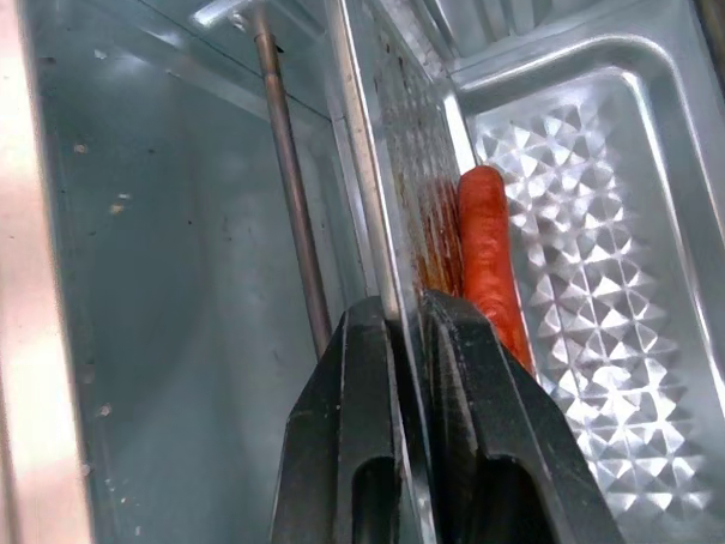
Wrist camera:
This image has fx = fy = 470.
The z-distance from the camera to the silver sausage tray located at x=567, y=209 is 23.5 cm.
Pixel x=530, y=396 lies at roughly 6.6 cm from the camera.
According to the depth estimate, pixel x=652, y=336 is 21.7 cm from the camera.
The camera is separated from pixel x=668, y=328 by 21.5 cm.
